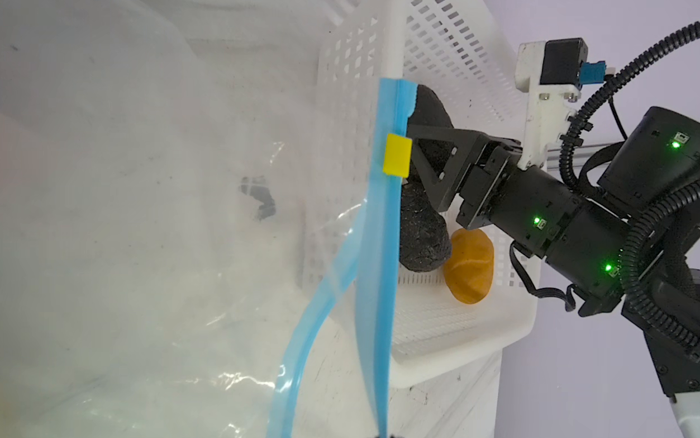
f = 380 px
> How far does the surface at (x=655, y=352) lie from the point of view of this shot? Measure in cm.
22.5
> From where the camera is, is the surface at (x=65, y=253) the more distant one compared to the surface at (x=186, y=271)? Return a boolean.
False
> In this picture, how far from the camera is the surface at (x=303, y=361)? Measure in cm.
29.2
> What is the depth value of the surface at (x=101, y=411)? Measure in cm.
19.8
